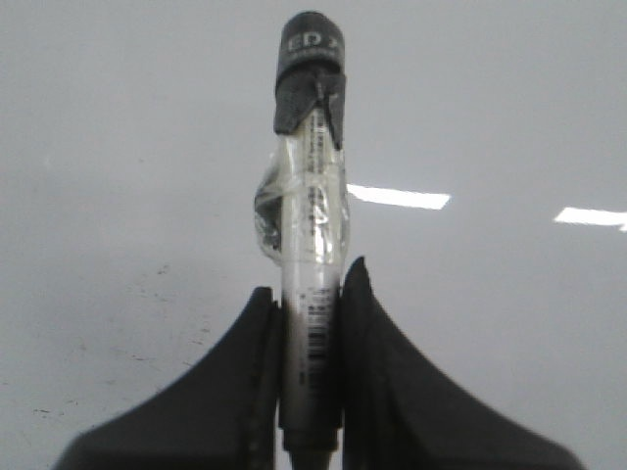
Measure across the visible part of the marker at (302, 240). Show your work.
Real size: about 2.4 cm
Opposite edges: (259, 240), (348, 240)
Size in pixels = 348 - 259 = 89 px
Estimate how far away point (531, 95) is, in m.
0.295
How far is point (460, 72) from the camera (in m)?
0.290
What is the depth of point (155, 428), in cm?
6.0
